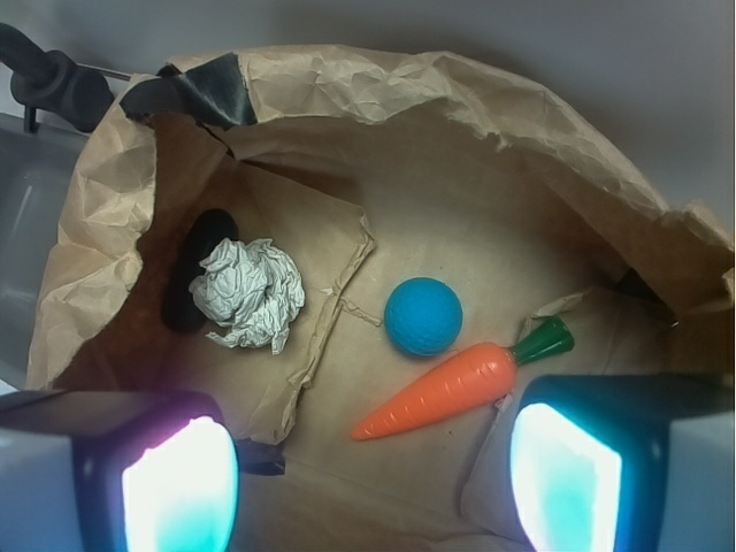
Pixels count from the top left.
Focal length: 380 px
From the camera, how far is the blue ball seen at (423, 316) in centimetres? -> 18.3cm
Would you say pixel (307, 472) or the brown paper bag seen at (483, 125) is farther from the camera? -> pixel (307, 472)
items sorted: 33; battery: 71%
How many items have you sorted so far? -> 33 items
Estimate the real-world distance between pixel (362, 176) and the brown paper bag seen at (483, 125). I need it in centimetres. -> 10.1cm
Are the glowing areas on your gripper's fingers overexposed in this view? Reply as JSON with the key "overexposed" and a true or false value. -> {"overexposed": true}
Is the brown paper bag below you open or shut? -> Open
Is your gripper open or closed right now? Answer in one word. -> Open
